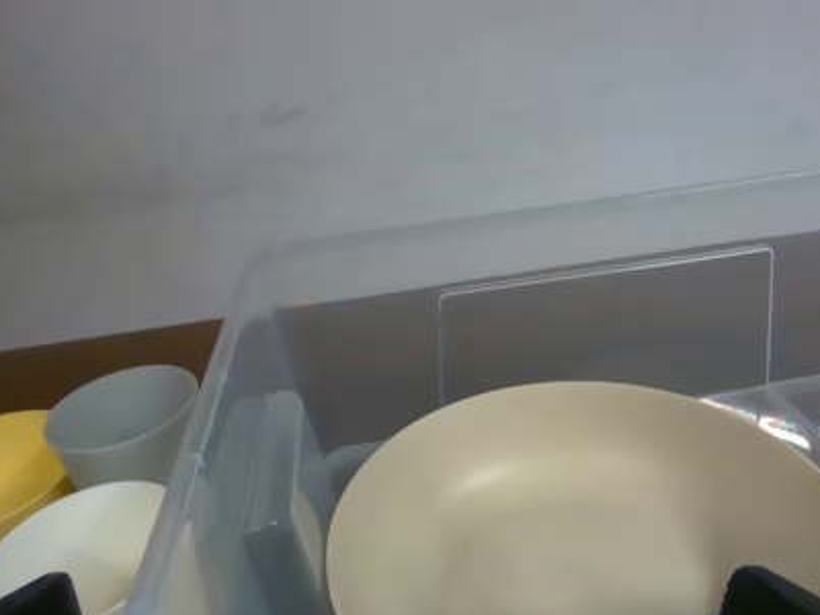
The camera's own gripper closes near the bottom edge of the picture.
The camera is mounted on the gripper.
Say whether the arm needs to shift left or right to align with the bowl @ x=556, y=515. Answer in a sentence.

Horizontally, the bowl @ x=556, y=515 is offset from the gripper to the right.

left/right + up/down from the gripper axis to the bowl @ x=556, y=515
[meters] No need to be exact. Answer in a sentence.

The alignment correction needed for the bowl @ x=556, y=515 in the end effector's frame is 0.07 meters right and 0.12 meters down.

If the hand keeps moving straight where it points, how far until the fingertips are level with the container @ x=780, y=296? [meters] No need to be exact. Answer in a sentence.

The container @ x=780, y=296 lies ahead of the gripper tips, along the gripper axis, by 0.29 meters.

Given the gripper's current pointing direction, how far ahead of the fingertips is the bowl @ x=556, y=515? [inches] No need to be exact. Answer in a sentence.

Projected onto the approach axis, the distance from the fingertips to the bowl @ x=556, y=515 comes to 7 inches.

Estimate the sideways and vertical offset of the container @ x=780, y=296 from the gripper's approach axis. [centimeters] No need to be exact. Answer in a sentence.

In the gripper's frame, pointing the fingers straight at the container @ x=780, y=296 calls for a shift of 21 centimeters right and 6 centimeters down.

